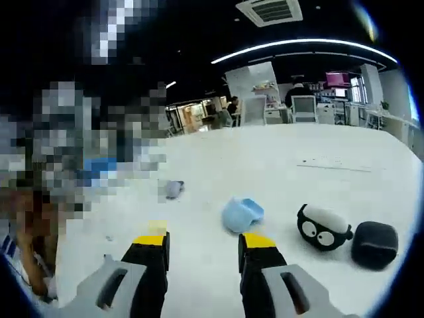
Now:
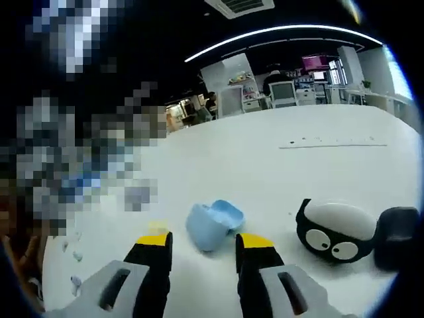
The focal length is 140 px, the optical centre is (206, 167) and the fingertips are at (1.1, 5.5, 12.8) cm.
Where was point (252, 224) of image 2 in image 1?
[268, 217]
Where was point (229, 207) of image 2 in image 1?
[254, 205]
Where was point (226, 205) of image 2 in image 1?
[252, 202]
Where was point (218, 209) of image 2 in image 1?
[246, 204]
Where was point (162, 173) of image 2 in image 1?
[188, 171]
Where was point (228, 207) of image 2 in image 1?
[253, 204]
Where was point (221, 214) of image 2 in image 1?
[248, 209]
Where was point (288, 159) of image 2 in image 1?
[300, 174]
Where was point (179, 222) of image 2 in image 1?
[208, 213]
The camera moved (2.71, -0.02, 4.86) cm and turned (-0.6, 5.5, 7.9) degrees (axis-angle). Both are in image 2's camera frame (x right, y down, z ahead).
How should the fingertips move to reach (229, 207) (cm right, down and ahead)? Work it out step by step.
In image 1: (254, 205)
Lens distortion: too large to triangulate
Depth by eye ≈ 13.5 cm
Right of the camera ≈ 2.3 cm
Down from the camera ≈ 4.0 cm
Offset = (right, down, depth) - fingertips = (2.3, 4.0, 13.5) - (1.1, 5.5, 12.8) = (1.2, -1.5, 0.7) cm
Between the fingers? maybe
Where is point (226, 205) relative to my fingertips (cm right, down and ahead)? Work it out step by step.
In image 1: (252, 202)
Lens distortion: too large to triangulate
Depth by eye ≈ 13.8 cm
Right of the camera = (x - centre x) · depth / focal length = (226 - 206) · 13.8 / 140 = 2.0 cm
Down from the camera = (y - centre y) · depth / focal length = (205 - 167) · 13.8 / 140 = 3.7 cm
Offset = (right, down, depth) - fingertips = (2.0, 3.7, 13.8) - (1.1, 5.5, 12.8) = (0.9, -1.8, 1.0) cm
Between the fingers? maybe
